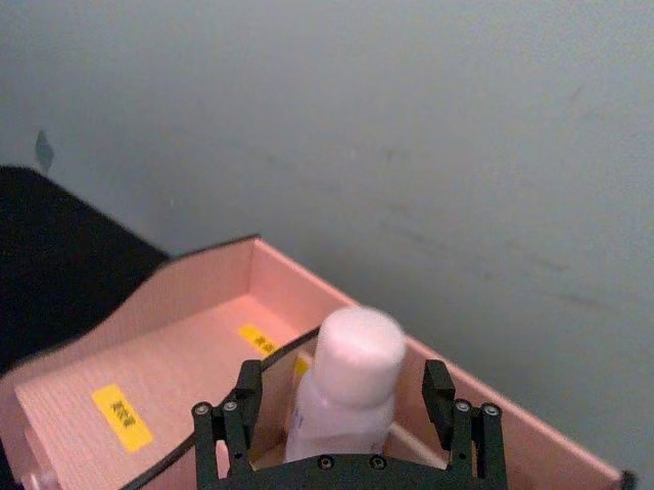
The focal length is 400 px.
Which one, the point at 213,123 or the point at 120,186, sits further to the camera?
the point at 120,186

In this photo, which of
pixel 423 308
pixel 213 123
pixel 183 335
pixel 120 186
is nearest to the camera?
pixel 183 335

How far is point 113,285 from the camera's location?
0.47 meters

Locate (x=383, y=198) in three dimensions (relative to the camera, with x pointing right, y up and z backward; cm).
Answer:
(4.9, 3.9, -33.4)

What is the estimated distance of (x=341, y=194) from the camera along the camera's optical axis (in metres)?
0.36

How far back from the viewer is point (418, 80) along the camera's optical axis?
28.7cm

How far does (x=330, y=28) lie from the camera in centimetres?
31.3

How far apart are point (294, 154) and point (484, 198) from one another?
0.571 ft

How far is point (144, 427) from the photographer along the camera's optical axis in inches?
8.83

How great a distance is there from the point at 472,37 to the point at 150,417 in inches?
12.10

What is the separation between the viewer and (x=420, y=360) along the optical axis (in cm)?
24.3

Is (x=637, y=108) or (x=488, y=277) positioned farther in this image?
(x=488, y=277)

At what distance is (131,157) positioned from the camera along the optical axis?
0.53 metres

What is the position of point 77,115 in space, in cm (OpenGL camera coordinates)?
(-35.8, 18.8, -57.7)

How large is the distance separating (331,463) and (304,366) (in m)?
0.14

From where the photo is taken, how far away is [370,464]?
0.10 m

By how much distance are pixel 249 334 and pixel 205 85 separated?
0.26 meters

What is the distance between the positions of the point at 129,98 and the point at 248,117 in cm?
20.4

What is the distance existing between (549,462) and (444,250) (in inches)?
6.19

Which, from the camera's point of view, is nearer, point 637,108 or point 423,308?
point 637,108

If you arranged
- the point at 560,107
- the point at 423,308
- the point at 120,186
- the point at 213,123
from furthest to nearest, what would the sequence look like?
the point at 120,186
the point at 213,123
the point at 423,308
the point at 560,107

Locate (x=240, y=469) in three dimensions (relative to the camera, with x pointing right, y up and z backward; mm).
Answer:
(-24, -64, -113)

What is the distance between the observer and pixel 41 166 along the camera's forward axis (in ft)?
2.29
